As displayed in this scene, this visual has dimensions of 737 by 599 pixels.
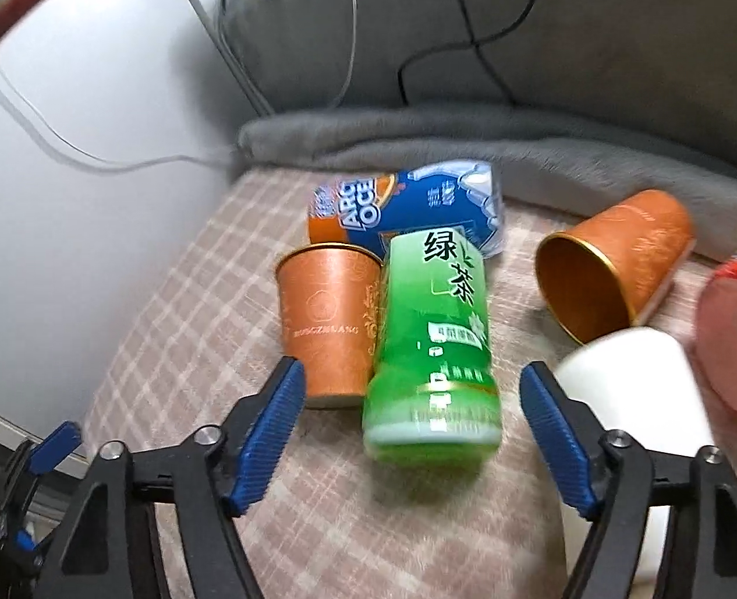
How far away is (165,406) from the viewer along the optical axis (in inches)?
11.14

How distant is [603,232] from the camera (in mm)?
139

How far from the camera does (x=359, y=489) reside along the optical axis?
190 mm

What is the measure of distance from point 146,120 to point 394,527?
506 millimetres

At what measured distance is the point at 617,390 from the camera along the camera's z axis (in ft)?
0.345

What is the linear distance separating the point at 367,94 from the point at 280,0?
0.464 ft

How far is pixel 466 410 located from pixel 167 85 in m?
0.502

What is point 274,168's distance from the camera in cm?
42.1

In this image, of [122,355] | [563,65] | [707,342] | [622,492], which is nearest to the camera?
[622,492]

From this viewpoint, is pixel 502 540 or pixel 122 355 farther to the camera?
pixel 122 355

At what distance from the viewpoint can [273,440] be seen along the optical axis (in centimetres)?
8.8

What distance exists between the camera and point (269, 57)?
0.343 m

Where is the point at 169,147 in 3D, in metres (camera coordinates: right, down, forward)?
(-0.278, -0.197, 0.403)

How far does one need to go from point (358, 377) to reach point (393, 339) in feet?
0.114

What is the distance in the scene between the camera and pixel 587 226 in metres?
0.147

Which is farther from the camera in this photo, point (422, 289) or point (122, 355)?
point (122, 355)

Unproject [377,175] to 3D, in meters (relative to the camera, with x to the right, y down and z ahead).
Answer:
(0.007, -0.118, 0.328)

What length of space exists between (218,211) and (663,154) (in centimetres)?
46.7

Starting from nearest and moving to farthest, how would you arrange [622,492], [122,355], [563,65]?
[622,492], [563,65], [122,355]

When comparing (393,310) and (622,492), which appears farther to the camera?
(393,310)

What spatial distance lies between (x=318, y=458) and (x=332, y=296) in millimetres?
103

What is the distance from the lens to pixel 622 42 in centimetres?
13.4

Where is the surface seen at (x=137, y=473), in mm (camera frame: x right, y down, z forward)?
(-57, 43, 67)
